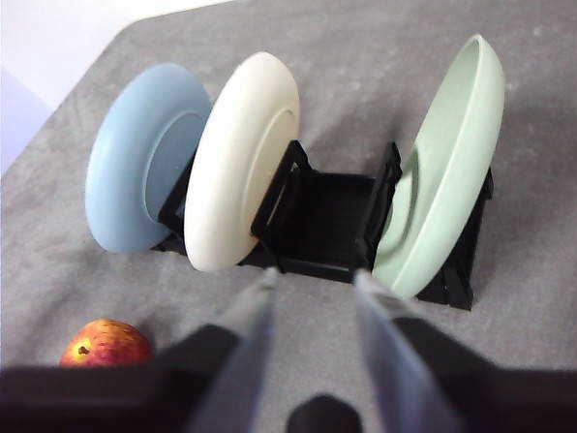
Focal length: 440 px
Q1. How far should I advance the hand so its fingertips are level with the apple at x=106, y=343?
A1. 0.200 metres

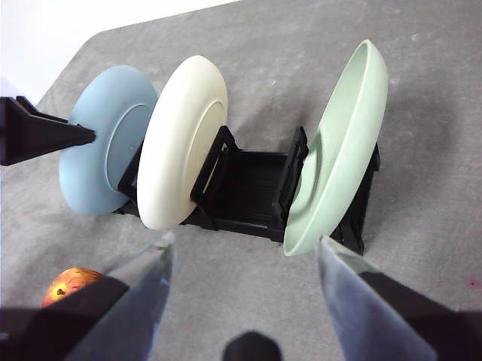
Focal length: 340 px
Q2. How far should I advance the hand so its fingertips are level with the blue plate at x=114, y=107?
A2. 0.266 metres

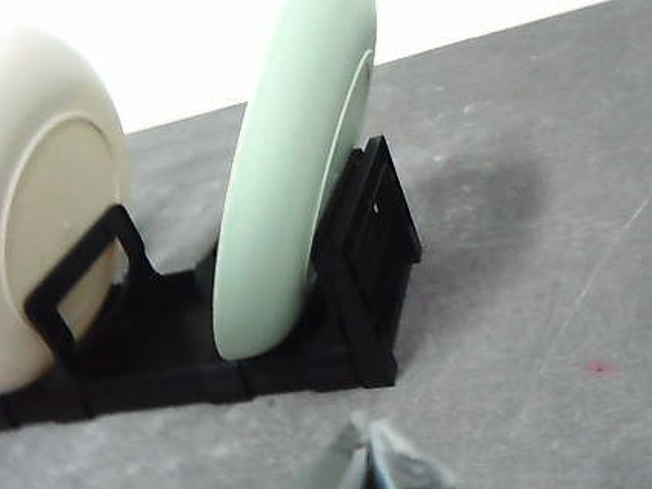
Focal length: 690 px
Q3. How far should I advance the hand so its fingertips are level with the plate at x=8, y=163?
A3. 0.203 metres

